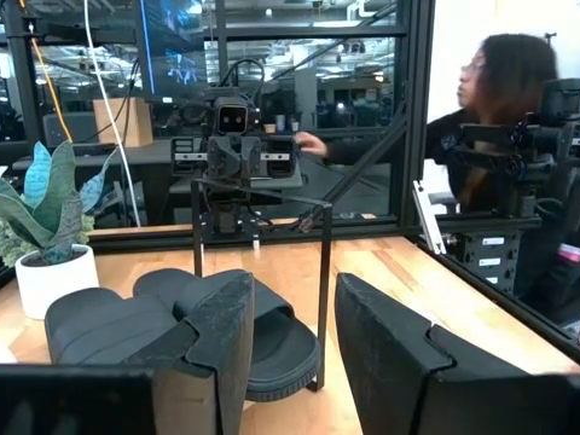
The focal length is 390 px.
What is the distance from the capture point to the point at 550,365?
1.345ft

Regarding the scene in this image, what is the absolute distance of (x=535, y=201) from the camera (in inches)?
32.69

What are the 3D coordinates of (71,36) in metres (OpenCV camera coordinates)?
(-0.624, -0.517, 1.072)

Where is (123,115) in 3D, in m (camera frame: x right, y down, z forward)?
(-0.510, -0.313, 1.165)

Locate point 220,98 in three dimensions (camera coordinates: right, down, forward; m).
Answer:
(-0.105, -0.179, 0.584)

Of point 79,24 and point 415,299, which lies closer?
point 415,299

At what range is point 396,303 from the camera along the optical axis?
0.278 ft

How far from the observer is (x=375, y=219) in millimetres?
848

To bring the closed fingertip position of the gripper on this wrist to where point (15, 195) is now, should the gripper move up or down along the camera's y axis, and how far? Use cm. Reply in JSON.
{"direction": "up", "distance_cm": 4.7}

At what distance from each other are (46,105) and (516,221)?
50.02 inches

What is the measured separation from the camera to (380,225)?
0.82 meters

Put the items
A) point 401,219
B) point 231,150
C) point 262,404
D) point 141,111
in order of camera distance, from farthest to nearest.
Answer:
point 141,111 > point 401,219 > point 231,150 > point 262,404

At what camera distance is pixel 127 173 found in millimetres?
1012

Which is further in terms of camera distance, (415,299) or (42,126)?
(42,126)

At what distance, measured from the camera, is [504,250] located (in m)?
0.84

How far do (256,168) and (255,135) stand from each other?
0.06m

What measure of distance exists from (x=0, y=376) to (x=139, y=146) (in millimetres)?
1320

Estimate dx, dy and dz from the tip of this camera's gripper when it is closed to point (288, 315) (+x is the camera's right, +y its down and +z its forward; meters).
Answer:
(-0.004, 0.070, 0.248)

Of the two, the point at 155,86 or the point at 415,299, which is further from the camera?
the point at 155,86

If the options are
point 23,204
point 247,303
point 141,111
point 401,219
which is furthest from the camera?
point 141,111

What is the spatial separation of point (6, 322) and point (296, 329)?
412 mm

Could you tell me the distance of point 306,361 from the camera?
30.0cm

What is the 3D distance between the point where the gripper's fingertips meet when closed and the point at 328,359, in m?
0.34

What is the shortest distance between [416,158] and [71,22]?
3.373 feet

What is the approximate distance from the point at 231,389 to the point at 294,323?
0.943ft

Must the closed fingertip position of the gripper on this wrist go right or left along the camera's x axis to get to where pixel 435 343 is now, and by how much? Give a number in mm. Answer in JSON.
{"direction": "right", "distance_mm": 22}

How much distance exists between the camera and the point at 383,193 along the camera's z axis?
0.86 m
